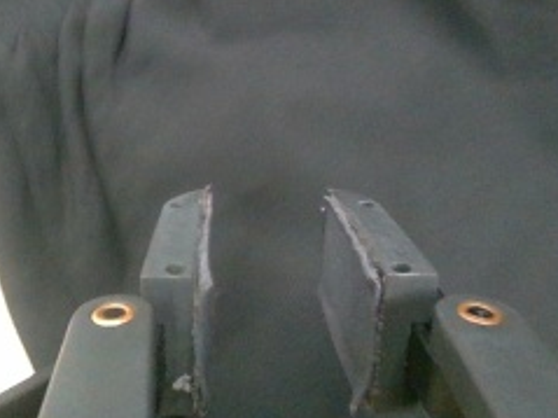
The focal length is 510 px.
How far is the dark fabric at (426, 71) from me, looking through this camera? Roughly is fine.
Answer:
18 cm
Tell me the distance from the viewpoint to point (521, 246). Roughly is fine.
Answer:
15 cm
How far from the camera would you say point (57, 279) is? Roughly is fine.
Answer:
12 cm
